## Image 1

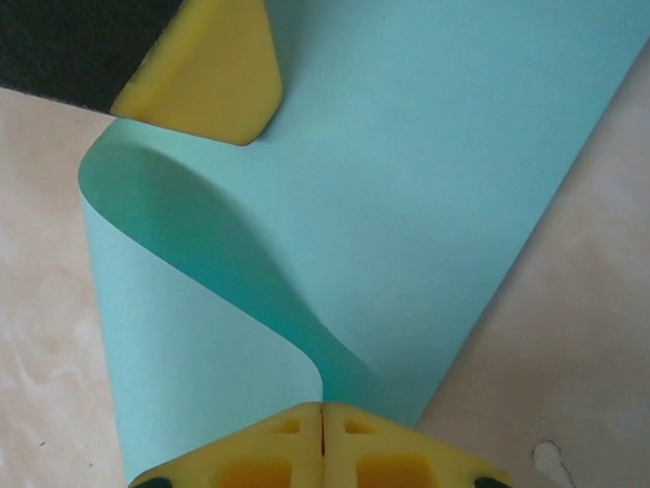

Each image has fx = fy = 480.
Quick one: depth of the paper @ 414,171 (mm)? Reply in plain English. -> Along the camera's viewing axis, the paper @ 414,171 is 99 mm out.
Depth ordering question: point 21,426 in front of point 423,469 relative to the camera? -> no
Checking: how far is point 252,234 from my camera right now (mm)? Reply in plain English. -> Relative to the camera, point 252,234 sits at a depth of 108 mm.
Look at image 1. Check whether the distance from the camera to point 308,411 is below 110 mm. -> yes
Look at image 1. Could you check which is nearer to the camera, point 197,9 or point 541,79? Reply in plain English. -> From the camera's viewpoint, the closer of point 197,9 and point 541,79 is point 197,9.
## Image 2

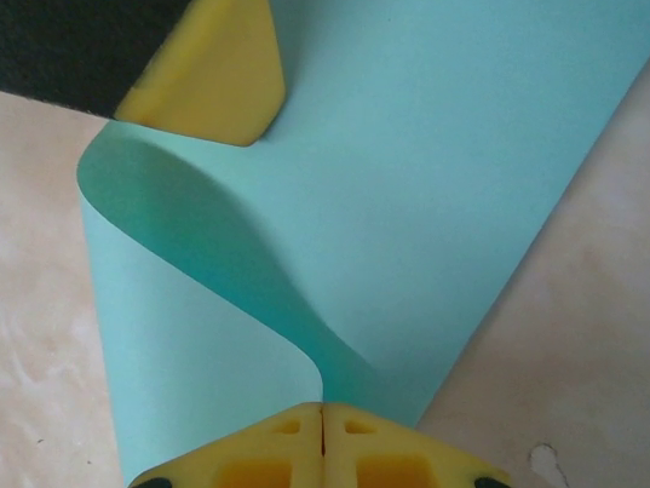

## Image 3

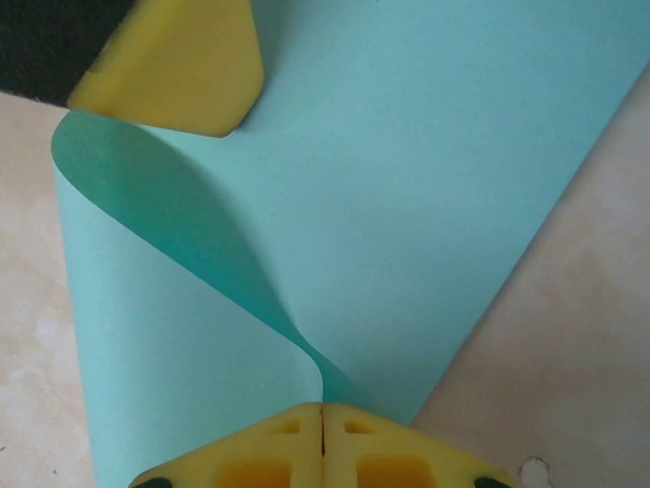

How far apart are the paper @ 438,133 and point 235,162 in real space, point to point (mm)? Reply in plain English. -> Going straight from the paper @ 438,133 to point 235,162 covers 42 mm.
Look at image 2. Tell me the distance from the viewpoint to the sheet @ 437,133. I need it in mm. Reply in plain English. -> The depth of the sheet @ 437,133 is 97 mm.
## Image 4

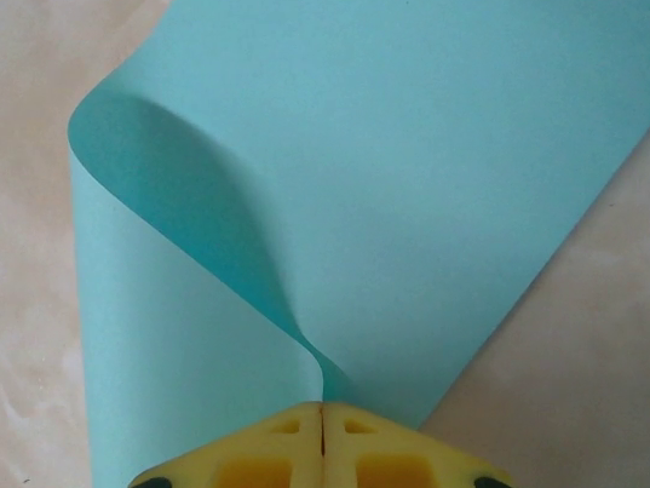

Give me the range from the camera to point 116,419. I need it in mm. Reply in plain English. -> By my estimate, point 116,419 is 101 mm from the camera.
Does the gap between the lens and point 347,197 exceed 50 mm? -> yes
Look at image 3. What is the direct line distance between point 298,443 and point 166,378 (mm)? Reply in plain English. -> The actual distance between point 298,443 and point 166,378 is close to 41 mm.
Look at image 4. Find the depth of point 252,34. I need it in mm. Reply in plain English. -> The estimated depth of point 252,34 from the camera is 101 mm.
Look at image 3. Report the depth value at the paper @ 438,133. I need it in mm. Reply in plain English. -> The camera sees the paper @ 438,133 at a depth of 91 mm.
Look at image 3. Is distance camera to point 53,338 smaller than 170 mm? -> yes
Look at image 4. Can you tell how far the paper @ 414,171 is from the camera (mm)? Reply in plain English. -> From where the picture was taken, the paper @ 414,171 is about 91 mm away.
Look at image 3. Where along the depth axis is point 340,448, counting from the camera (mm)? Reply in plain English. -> Relative to the camera, point 340,448 sits at a depth of 72 mm.
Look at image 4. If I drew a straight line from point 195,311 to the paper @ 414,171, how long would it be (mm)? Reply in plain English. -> The paper @ 414,171 lies at a distance from point 195,311 of about 53 mm.
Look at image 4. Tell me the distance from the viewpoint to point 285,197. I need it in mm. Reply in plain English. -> The camera is separated from point 285,197 by 97 mm.
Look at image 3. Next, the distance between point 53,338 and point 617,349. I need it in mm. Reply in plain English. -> Measured point to point, point 53,338 and point 617,349 are 121 mm apart.
